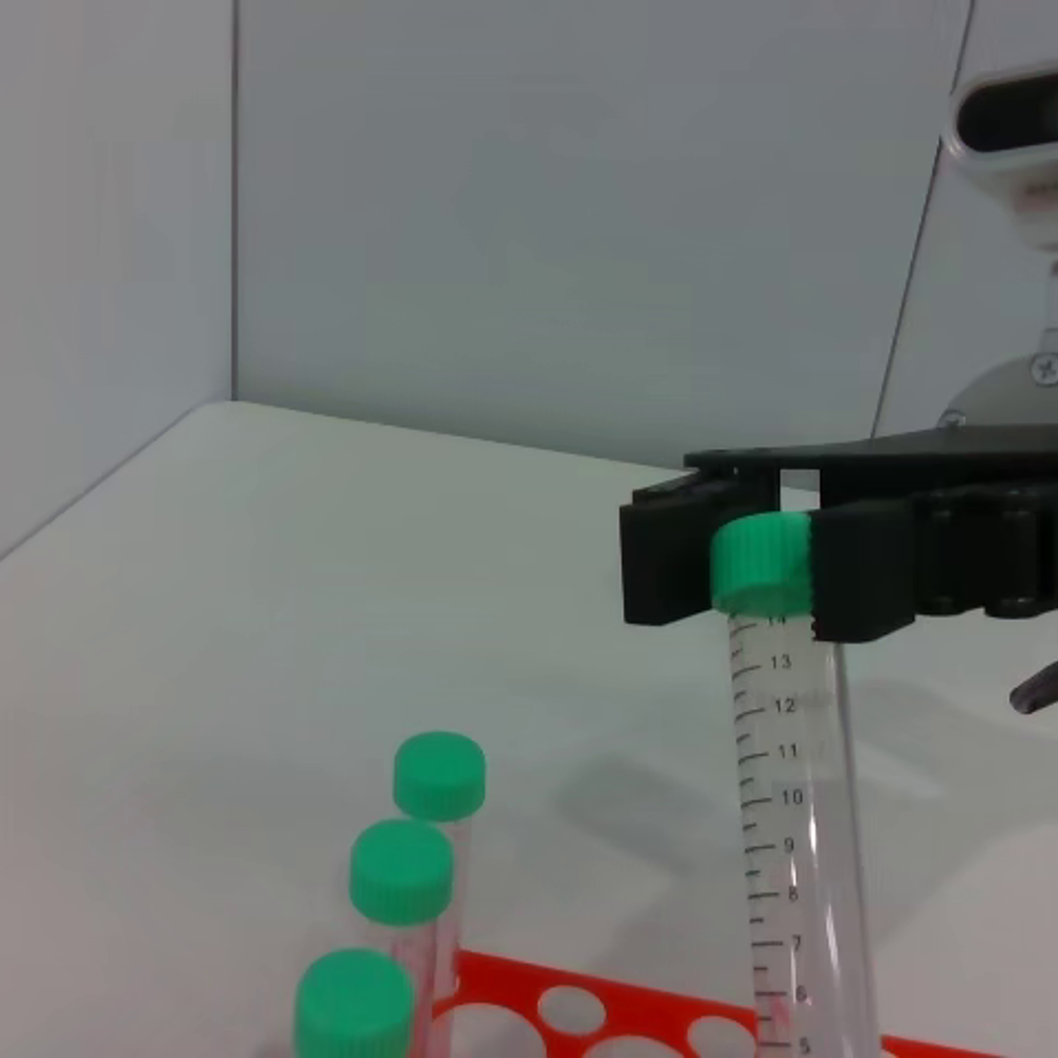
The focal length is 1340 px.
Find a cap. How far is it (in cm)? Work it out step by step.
Location: (441, 765)
Opposite edges: (395, 776), (486, 776)
Size in pixels = 486 - 395 = 91 px
Actual size ~ 2.0 cm
Distance from the camera = focal length * actual size / size in pixels = 1340 * 2.0 / 91 = 29.5 cm
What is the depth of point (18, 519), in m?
0.605
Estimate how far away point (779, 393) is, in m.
0.766
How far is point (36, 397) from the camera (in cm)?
59.9
